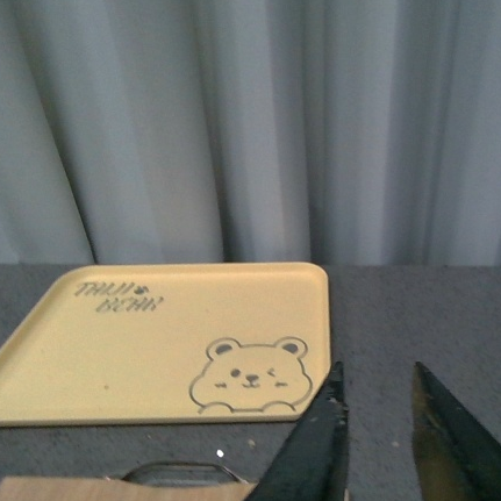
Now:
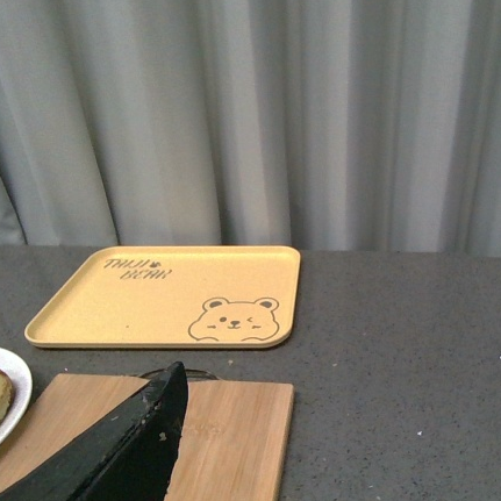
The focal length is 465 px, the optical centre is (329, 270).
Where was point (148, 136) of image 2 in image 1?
[126, 126]
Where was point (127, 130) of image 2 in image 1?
[98, 119]
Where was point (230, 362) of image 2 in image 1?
[251, 442]
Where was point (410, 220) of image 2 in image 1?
[460, 227]
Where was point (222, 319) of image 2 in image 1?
[234, 372]
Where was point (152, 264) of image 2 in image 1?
[138, 289]
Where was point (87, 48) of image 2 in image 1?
[38, 5]
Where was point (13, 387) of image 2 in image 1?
out of view
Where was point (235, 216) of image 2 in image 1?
[240, 225]
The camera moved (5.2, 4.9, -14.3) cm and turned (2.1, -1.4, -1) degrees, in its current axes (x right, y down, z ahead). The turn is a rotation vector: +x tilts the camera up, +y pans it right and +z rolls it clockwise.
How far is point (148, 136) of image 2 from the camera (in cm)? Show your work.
Match in image 1: (126, 126)
Lens distortion: small
Corrected for the turn = (126, 126) rotated by (-2.1, 1.4, 1) degrees = (144, 142)
Disparity in y = 142 − 136 = 6 px, too small to triangulate
Depth ≈ 63.0 cm
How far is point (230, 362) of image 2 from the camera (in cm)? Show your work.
Match in image 1: (251, 442)
Lens distortion: small
Corrected for the turn = (251, 442) rotated by (-2.1, 1.4, 1) degrees = (258, 460)
Disparity in y = 460 − 362 = 98 px
Pixels from centre = 460 − 270 = 190 px
Depth = (focal length × move down − pixels from centre × move ahead) ÷ disparity = (465 × 4.9 − 190 × (-14.3)) ÷ 98 = (2278.5 − (-2717)) ÷ 98 = 4995.5 ÷ 98 = 51.0 cm
